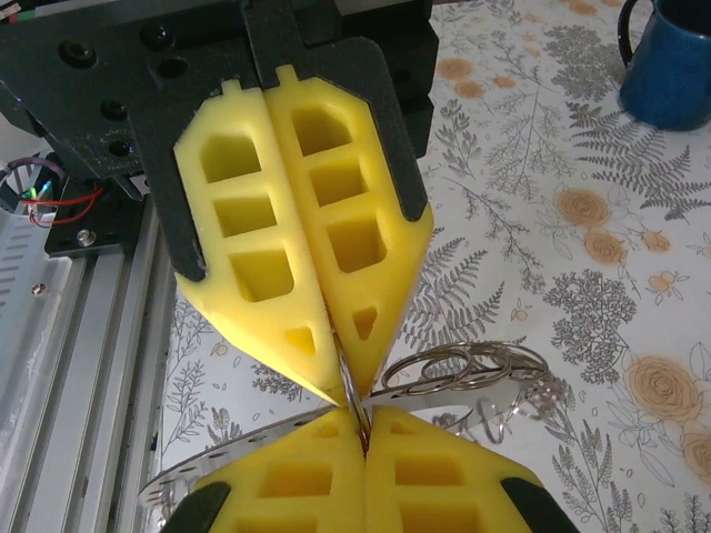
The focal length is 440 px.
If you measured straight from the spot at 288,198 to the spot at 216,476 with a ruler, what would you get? roughly 5 cm
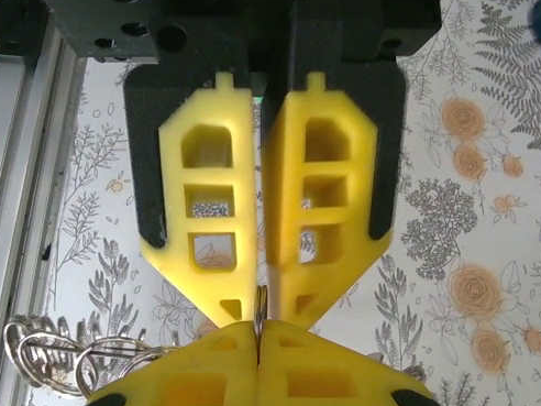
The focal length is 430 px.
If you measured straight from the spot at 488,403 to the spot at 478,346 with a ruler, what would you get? roughly 4 cm
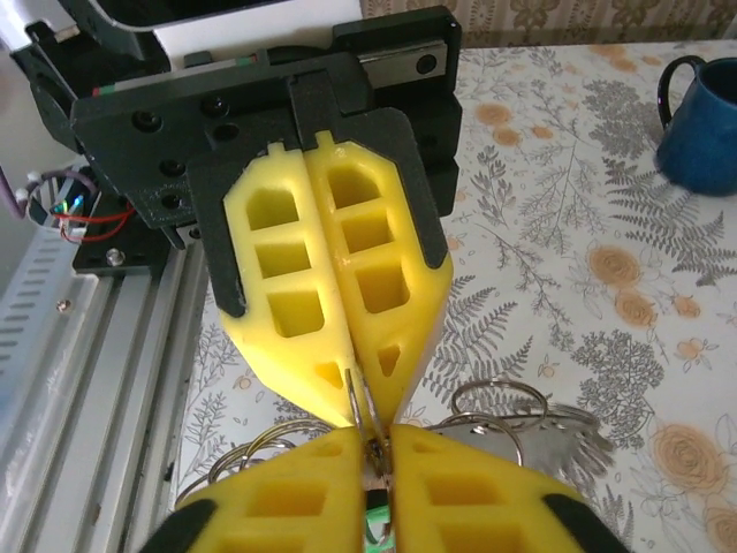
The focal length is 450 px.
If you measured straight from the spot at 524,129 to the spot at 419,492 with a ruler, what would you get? roughly 47 cm
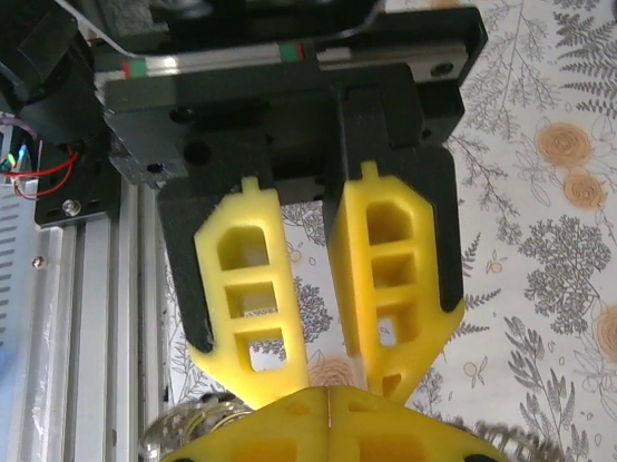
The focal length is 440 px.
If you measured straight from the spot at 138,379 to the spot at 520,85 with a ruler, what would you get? roughly 38 cm
